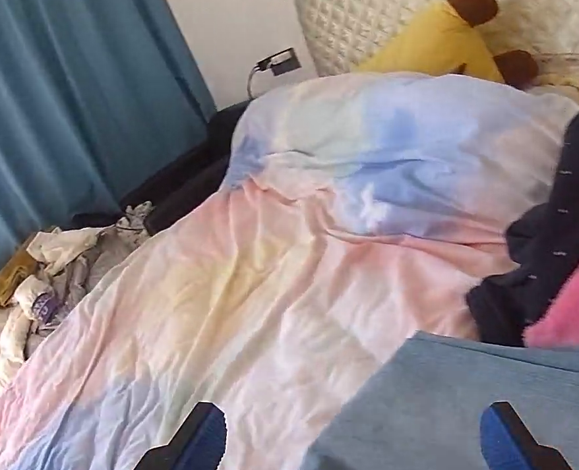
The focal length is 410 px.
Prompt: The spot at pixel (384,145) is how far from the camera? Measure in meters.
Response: 0.55 meters

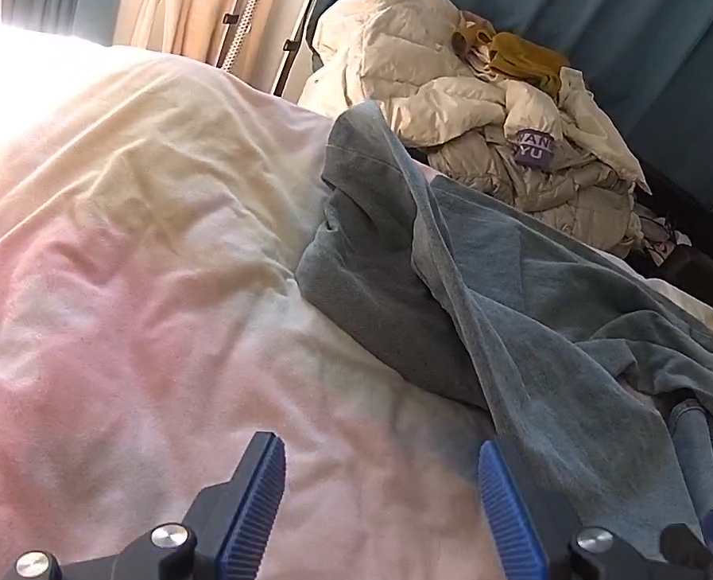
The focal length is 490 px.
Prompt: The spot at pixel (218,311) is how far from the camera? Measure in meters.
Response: 0.31 meters

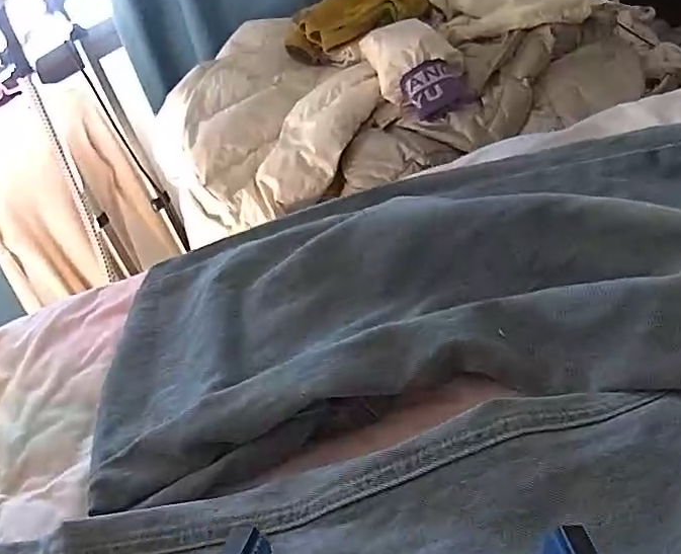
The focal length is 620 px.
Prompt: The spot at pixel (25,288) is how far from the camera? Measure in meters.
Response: 1.28 meters

